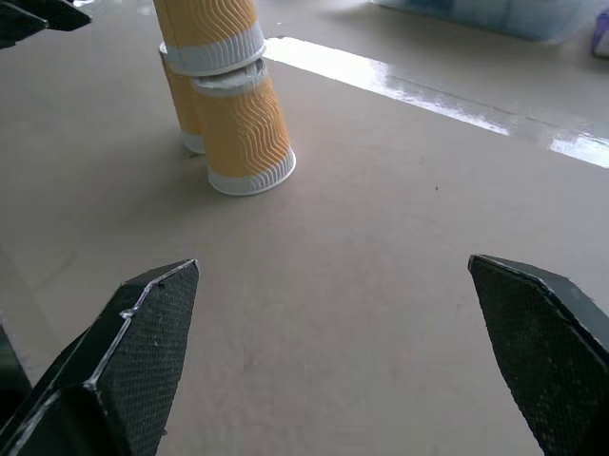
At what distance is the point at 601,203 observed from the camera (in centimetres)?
24.4

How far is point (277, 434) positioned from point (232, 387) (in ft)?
0.113

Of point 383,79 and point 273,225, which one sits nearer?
point 273,225

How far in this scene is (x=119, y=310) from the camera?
0.225 ft

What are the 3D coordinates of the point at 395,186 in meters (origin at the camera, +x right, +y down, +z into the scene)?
(0.072, -0.033, 0.282)

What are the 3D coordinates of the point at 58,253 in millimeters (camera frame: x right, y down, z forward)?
(-183, 18, 278)

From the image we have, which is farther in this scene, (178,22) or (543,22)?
(543,22)

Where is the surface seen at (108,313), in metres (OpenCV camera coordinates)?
(-0.036, 0.016, 0.068)

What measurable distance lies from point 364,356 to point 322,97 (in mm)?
275

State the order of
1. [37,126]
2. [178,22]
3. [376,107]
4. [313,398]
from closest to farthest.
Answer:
[313,398] → [178,22] → [376,107] → [37,126]

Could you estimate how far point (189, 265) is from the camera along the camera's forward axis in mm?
95

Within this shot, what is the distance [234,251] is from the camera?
260 mm

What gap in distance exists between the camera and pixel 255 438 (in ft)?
0.588

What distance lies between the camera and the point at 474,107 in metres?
0.339

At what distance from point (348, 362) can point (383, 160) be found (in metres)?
0.171

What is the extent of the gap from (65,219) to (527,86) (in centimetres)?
43.2

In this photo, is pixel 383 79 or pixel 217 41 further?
pixel 383 79

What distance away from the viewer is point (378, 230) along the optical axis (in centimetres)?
25.6

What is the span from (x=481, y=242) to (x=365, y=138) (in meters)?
0.140

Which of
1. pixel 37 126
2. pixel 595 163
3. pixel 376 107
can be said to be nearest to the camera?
pixel 595 163

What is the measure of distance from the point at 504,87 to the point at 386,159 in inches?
6.16

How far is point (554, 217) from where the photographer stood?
0.241m

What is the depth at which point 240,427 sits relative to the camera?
0.602 feet
